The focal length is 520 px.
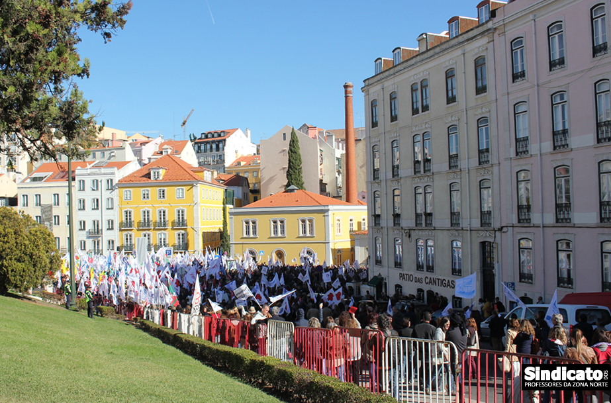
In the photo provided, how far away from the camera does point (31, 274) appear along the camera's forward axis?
28.4 m

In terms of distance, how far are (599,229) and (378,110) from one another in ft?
54.5

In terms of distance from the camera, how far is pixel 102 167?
63375mm

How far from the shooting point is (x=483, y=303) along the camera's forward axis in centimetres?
2281

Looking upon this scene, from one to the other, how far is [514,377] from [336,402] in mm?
2737

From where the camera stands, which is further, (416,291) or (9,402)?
(416,291)

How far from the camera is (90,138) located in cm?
1100

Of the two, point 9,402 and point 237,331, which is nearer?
point 9,402

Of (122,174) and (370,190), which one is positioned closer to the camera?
(370,190)

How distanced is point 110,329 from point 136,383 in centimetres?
1008

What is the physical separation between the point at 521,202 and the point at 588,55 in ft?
22.0

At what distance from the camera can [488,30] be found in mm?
24609

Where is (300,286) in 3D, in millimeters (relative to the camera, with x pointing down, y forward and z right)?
(4508, 27578, -247)

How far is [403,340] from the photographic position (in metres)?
8.90

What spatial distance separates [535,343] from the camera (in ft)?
33.4

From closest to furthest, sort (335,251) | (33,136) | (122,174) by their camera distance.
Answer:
(33,136) < (335,251) < (122,174)

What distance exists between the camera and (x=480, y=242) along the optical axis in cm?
2578

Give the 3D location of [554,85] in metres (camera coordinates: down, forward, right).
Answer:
(-4.85, 21.72, 10.43)

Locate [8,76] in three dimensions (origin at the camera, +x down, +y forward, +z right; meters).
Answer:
(-2.20, 9.12, -5.22)

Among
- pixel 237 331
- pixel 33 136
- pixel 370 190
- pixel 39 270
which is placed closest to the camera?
pixel 33 136

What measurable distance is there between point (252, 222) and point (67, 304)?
29307 millimetres

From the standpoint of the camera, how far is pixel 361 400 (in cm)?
774

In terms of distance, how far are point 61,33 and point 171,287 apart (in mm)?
16305
